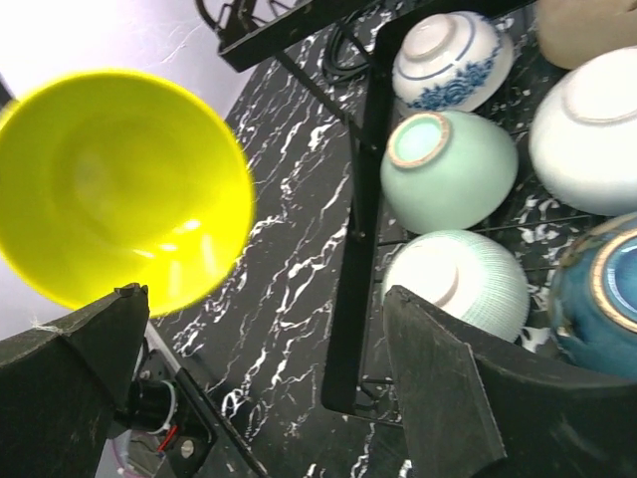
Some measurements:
Compare the depth of the spot at (393, 32) and the yellow bowl at pixel (116, 184); which is closer to the camera?
The yellow bowl at pixel (116, 184).
Which is closer: the spot at (613, 174), the spot at (408, 388)?
The spot at (408, 388).
distance from camera to the spot at (17, 63)? I need it in centimeters.
Approximately 55.7 cm.
I'm checking: the spot at (273, 235) further than 100 cm from the camera?
Nope.
Checking: how far is the spot at (393, 32) from the spot at (613, 174)? I need it in centimeters.
Approximately 29.0 cm.
Tell me how far into the scene the spot at (191, 139) sits, measured from the camera. I need it in centimeters.
Approximately 20.8 cm.
